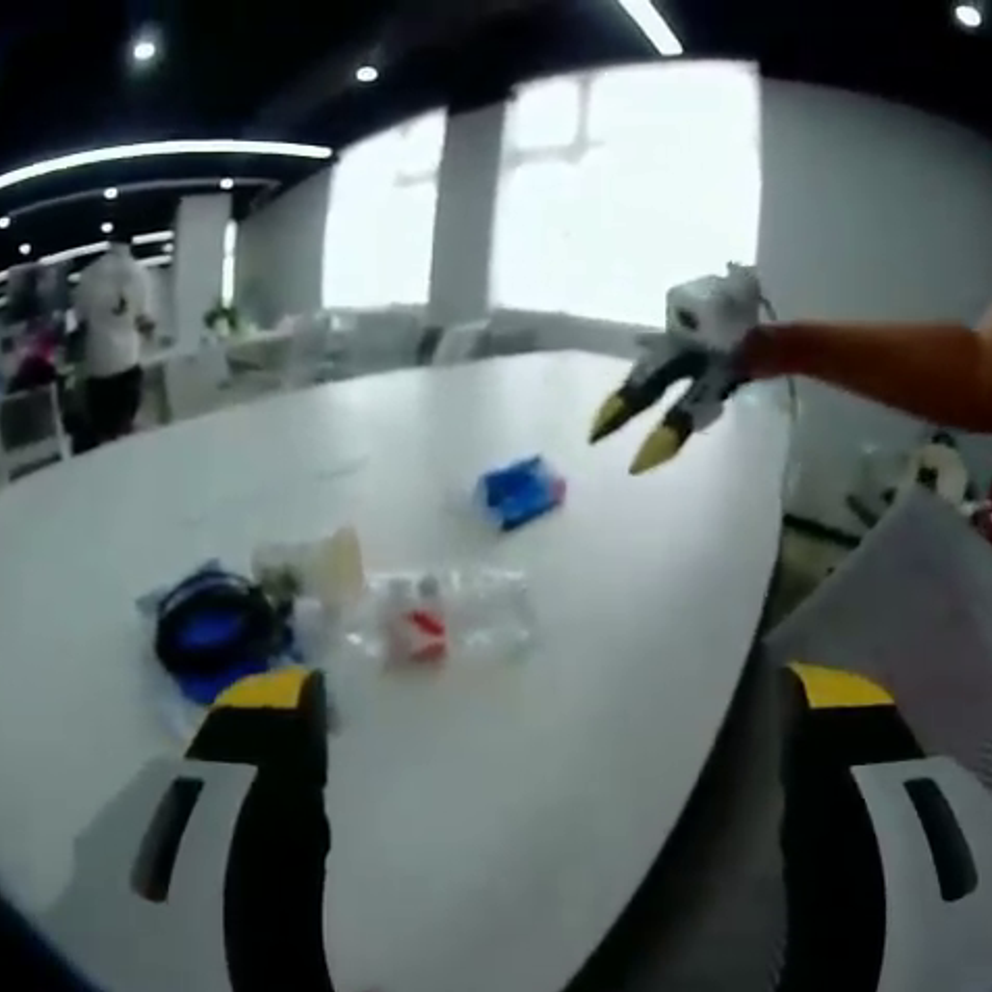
Question: the blue packet, width
Answer: Approximately 3.0 inches

Question: distance from the white oval table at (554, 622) to the paper cup at (315, 562)?
Answer: Approximately 7.8 inches

Question: What's the camera depth reading for the blue packet?
Answer: Approximately 21.1 inches

